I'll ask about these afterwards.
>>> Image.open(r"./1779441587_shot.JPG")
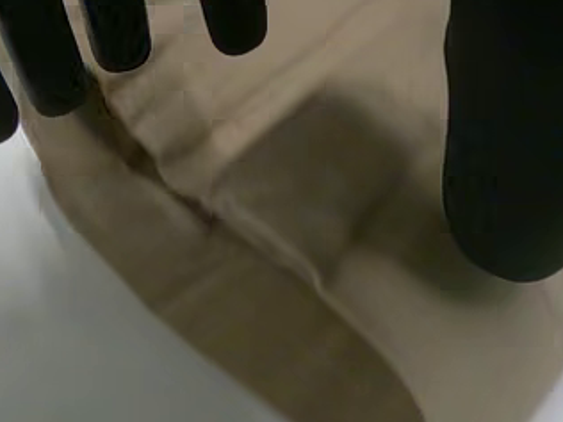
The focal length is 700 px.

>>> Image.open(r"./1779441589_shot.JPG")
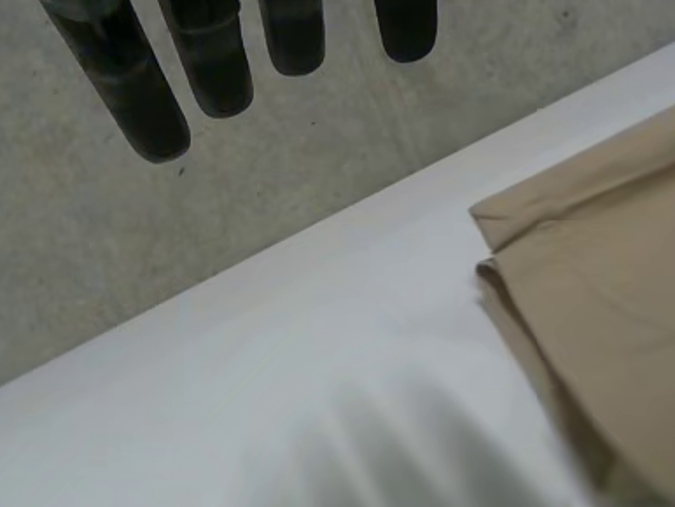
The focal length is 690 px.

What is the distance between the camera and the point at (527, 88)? 721 mm
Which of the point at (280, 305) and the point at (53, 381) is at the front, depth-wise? The point at (280, 305)
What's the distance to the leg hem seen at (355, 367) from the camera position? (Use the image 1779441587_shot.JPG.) 158 mm
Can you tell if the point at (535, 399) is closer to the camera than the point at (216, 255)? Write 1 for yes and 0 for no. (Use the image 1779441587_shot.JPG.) 1
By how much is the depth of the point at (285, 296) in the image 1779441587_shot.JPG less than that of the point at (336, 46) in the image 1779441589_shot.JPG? 495 mm
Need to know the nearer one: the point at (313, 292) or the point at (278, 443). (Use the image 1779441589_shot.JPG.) The point at (278, 443)
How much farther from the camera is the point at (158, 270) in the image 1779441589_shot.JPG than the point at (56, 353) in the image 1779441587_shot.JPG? 496 mm
